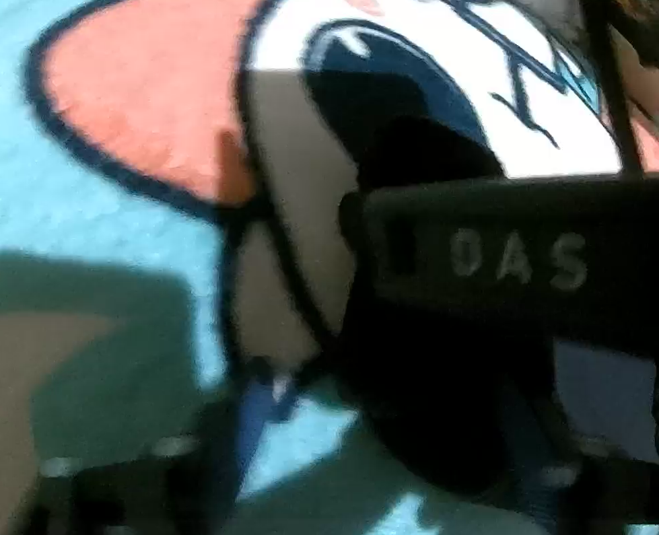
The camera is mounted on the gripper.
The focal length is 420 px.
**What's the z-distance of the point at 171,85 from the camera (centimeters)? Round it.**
12

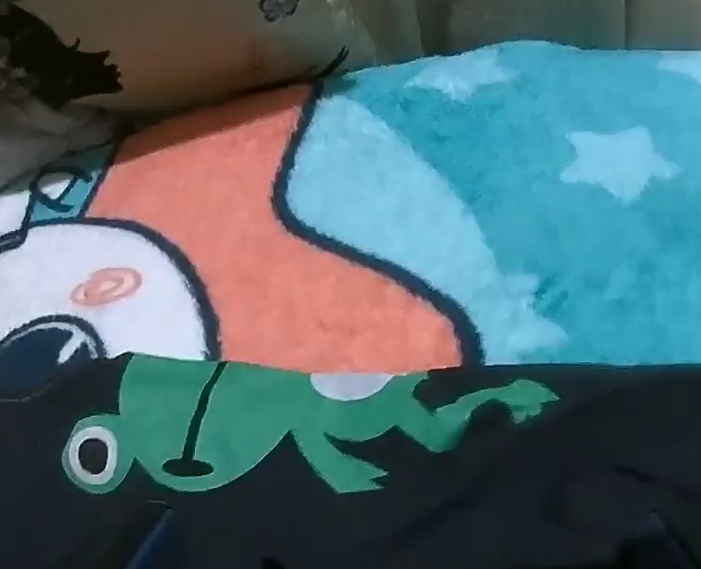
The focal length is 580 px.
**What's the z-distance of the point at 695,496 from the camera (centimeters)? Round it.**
12

